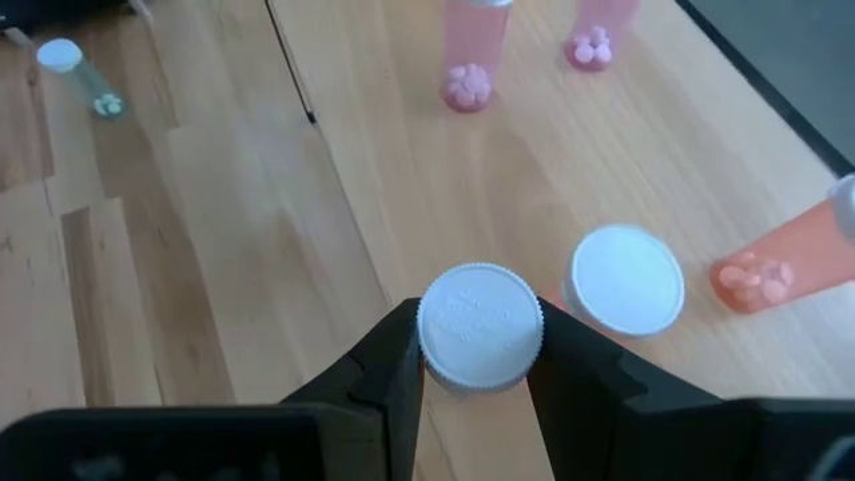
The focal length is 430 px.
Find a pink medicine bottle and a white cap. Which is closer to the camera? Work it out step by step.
Pink medicine bottle: at (607, 32), depth: about 19.3 cm
White cap: at (478, 321), depth: about 9.0 cm
Comparison: 9.0 < 19.3
Answer: white cap
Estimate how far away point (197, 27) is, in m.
0.41
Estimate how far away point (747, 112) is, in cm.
19.7
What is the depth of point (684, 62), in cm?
20.8
